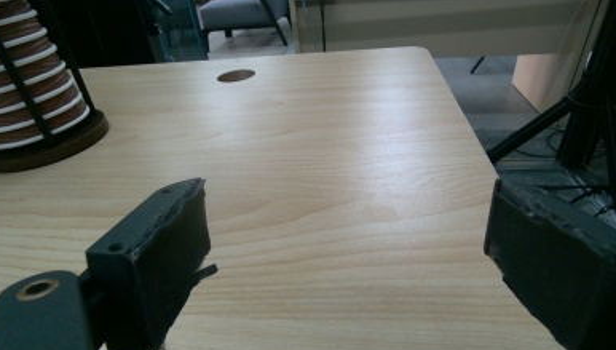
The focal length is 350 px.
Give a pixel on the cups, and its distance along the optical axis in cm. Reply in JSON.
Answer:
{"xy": [48, 88], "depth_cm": 29.2}

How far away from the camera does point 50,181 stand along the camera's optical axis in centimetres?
27.5

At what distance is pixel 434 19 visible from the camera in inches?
55.42

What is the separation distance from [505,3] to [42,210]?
1.61 meters

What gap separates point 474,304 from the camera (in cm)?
14.7

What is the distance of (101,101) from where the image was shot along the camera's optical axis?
0.42 m

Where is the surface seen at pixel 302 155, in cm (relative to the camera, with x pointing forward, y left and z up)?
(26.7, 0.4, 1.5)

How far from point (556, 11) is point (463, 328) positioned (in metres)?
1.66

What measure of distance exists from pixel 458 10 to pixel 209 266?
5.044 ft

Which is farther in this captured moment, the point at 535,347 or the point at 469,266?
the point at 469,266

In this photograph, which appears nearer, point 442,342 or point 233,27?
point 442,342

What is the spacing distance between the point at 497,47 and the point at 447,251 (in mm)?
1565

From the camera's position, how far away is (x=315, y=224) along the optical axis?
0.657 ft

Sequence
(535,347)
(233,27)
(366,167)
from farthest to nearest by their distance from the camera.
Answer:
(233,27)
(366,167)
(535,347)

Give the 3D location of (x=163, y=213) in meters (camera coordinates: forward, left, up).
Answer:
(0.078, 0.032, -0.009)

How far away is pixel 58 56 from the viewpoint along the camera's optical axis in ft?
1.01

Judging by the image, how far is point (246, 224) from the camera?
0.21 m

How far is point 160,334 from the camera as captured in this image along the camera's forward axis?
7.3 cm
